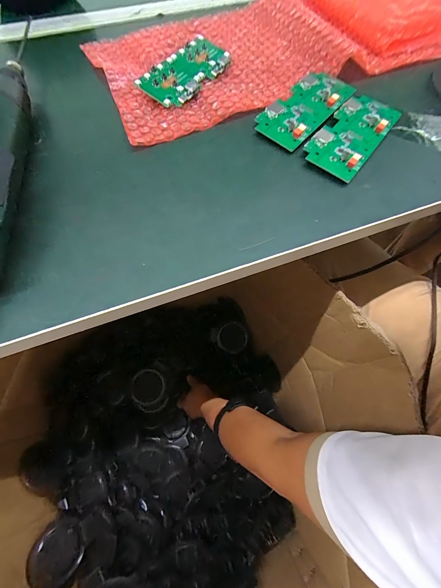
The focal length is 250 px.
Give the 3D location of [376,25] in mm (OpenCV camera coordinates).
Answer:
(182, -312, 289)

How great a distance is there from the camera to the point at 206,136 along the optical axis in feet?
0.836

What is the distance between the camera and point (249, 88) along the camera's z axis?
270 mm

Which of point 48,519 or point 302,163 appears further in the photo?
point 48,519

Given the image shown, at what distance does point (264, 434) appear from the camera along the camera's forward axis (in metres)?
0.319

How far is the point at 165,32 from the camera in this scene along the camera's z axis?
308 mm

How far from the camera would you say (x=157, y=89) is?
25.9cm

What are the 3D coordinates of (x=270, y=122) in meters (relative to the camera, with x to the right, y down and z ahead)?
(0.050, -0.170, 0.247)

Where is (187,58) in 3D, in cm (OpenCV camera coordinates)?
(-3.7, -26.4, 27.9)

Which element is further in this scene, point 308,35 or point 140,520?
point 140,520

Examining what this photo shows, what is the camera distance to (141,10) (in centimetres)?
34.5

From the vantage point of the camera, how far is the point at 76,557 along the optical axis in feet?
1.451

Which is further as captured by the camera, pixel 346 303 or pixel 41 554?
pixel 41 554

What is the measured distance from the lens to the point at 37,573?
16.15 inches

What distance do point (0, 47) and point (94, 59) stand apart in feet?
0.500

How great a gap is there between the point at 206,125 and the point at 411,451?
32.4 centimetres

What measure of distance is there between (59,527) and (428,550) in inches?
23.42

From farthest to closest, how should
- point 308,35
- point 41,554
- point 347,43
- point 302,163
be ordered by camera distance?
point 41,554 → point 308,35 → point 347,43 → point 302,163

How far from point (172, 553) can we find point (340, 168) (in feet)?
2.294

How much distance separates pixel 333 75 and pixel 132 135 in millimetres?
227

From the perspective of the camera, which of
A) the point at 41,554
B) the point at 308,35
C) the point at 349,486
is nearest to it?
the point at 349,486

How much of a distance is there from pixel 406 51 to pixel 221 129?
0.861ft

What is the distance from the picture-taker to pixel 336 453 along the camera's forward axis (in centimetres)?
22.2
